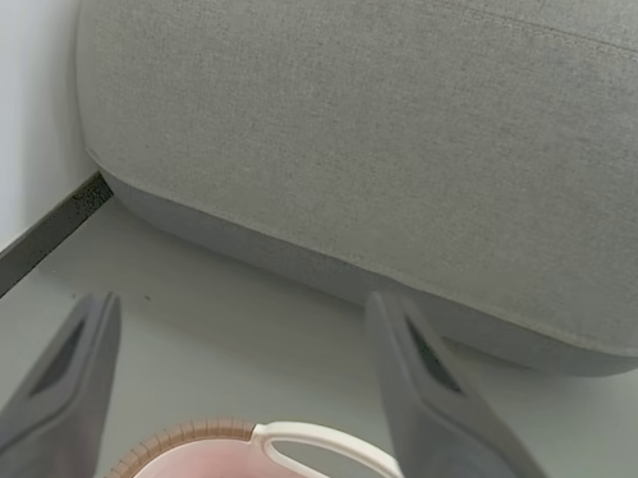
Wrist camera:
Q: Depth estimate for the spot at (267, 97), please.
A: 18.5 inches
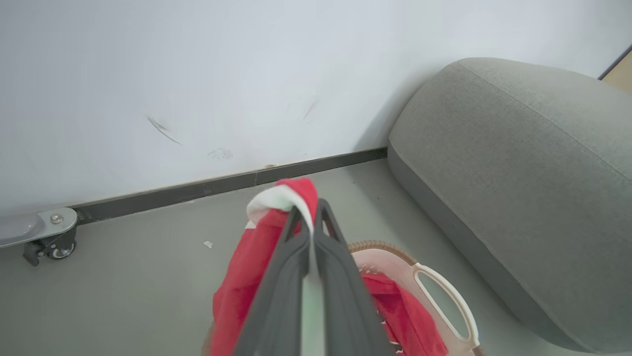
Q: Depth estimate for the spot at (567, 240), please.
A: 13.2 inches
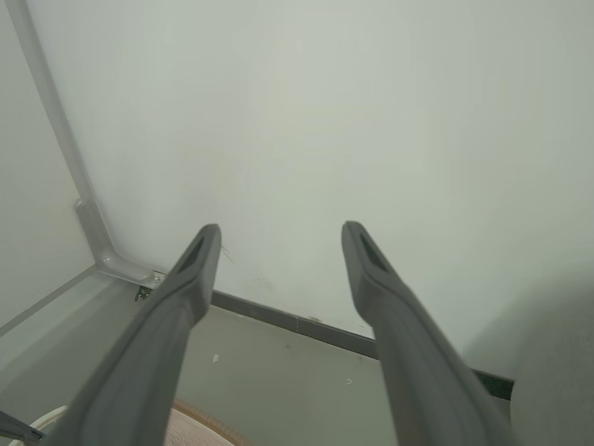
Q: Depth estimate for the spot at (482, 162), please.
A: 13.8 inches
